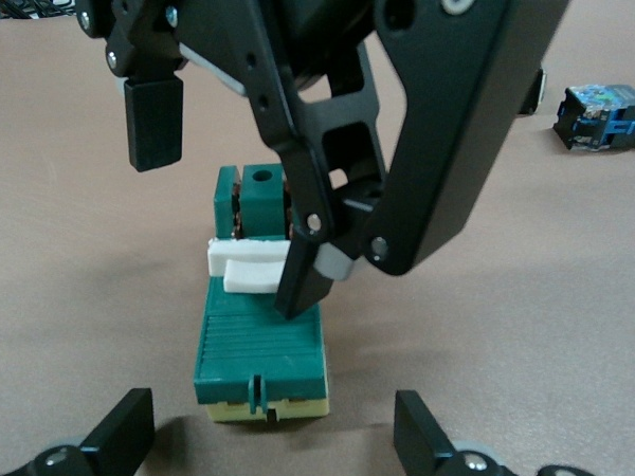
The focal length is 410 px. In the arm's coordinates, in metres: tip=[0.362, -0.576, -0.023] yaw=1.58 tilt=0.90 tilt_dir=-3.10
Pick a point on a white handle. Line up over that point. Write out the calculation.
White handle: pixel (246, 266)
Going straight down, the gripper lands at: (273, 413)
Gap right in the image ≈ -0.005 m
Gap up in the image ≈ 0.027 m
Image right, in the arm's axes = (cos(yaw), sin(yaw)) = (cos(1.58), sin(1.58)) = (-0.009, 1.000)
Image up, in the arm's axes = (-sin(yaw), cos(yaw)) = (-1.000, -0.009)
Move = gap right · image right + gap up · image up = -0.005 · (-0.009, 1.000) + 0.027 · (-1.000, -0.009) = (-0.027, -0.005) m
New position = tip + move = (0.362, -0.576) + (-0.027, -0.005) = (0.335, -0.581) m
Distance to move = √((-0.027)² + (-0.005)²) = 0.027 m
Lined up already (within 0.02 m)? 0.027 ≥ 0.02, so no
